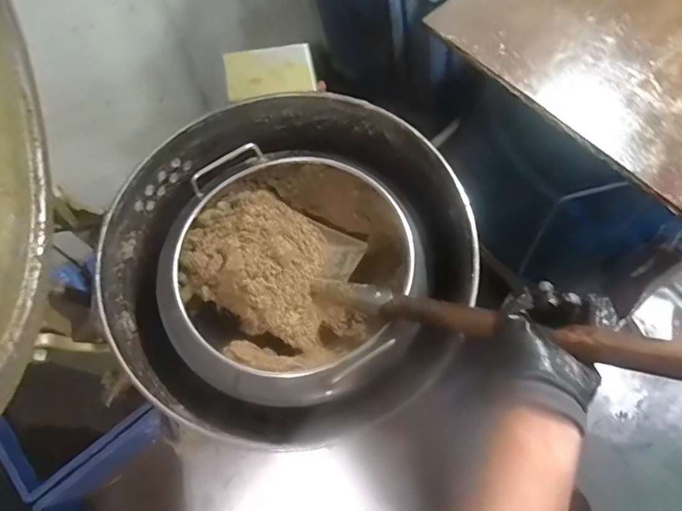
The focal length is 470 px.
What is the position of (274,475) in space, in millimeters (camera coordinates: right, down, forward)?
(-76, 252, 540)

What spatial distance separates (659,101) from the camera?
668mm

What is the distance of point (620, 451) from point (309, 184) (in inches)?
43.52

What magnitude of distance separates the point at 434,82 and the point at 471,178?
263mm

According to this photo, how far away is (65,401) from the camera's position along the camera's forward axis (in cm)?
147.7

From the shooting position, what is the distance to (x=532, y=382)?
39.3cm

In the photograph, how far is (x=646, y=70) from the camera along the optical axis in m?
0.685

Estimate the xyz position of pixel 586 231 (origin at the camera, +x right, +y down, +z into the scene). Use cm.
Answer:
(40.6, -4.0, 78.2)

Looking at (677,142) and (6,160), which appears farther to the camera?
(677,142)

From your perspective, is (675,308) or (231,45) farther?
(675,308)

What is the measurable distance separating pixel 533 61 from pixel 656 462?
1128mm

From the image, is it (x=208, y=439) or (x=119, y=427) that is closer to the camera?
(x=208, y=439)

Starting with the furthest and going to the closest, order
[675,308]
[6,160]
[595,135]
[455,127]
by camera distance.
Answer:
[675,308]
[455,127]
[595,135]
[6,160]

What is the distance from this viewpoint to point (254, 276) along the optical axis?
641mm

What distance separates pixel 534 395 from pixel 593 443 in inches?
41.78

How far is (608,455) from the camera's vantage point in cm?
123.2

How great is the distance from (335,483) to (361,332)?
0.206 metres

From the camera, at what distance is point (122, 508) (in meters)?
1.197

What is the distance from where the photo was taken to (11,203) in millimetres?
478

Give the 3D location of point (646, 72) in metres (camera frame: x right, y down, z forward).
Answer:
(0.438, -0.263, 0.679)

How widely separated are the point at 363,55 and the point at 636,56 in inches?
24.37

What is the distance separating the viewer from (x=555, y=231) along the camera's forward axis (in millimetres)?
846

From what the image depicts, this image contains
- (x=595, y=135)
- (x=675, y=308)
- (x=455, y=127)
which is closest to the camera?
(x=595, y=135)
